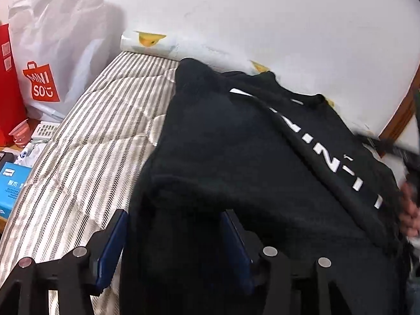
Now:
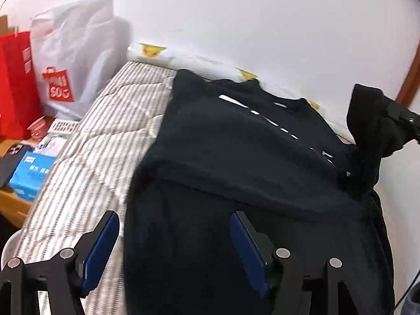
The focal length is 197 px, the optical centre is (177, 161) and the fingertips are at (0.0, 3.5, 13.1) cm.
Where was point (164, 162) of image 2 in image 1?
[168, 176]
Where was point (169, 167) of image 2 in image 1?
[175, 182]
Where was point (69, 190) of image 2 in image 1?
[48, 214]
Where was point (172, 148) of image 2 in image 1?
[177, 158]
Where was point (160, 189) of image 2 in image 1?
[164, 210]
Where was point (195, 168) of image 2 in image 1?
[204, 182]
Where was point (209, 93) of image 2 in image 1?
[219, 87]
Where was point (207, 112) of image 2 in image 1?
[218, 112]
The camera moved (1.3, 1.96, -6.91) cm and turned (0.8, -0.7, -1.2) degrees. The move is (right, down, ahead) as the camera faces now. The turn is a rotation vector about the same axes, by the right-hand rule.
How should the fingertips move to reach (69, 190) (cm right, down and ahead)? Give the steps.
Same point in image 1: (48, 214)
Lens distortion: too large to triangulate
Estimated depth: about 19.4 cm
Right of the camera: about -12.0 cm
Down from the camera: about 3.3 cm
From the fingertips = (right, down, depth) - fingertips = (-12.0, 3.3, 19.4) - (0.0, 3.5, 13.1) = (-12.0, -0.2, 6.3) cm
Would the fingertips close on that exact spot? no
